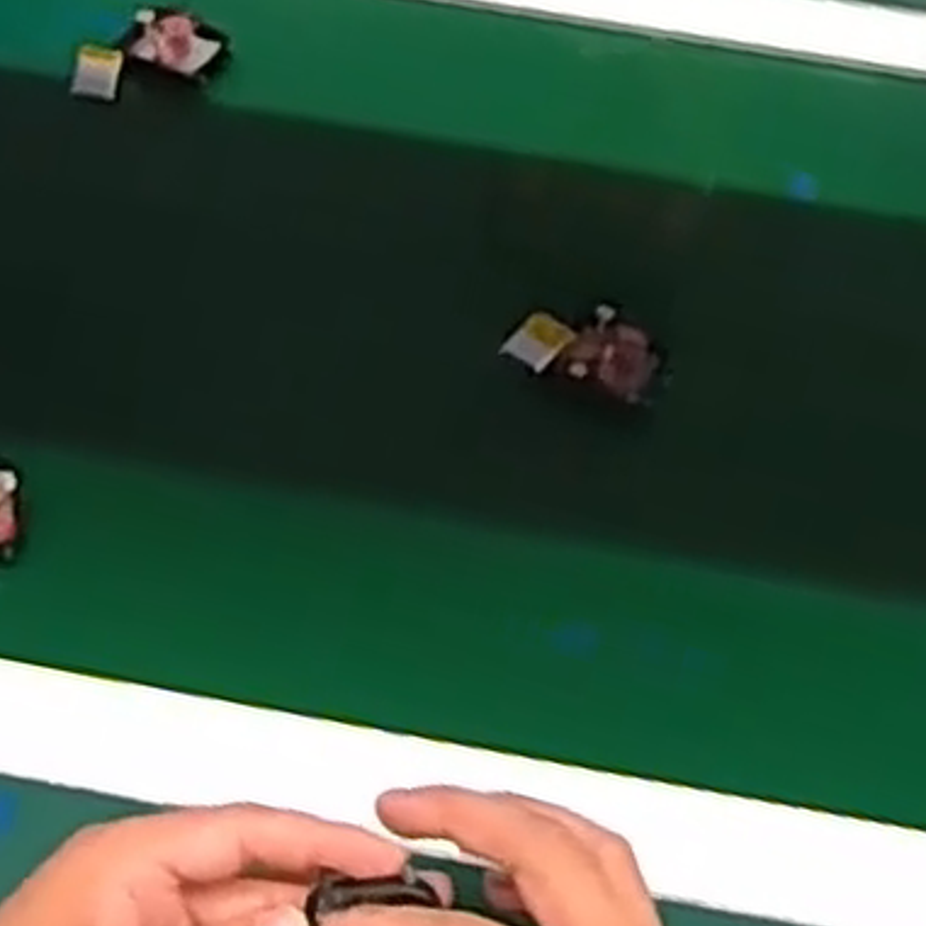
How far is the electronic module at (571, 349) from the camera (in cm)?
63.3
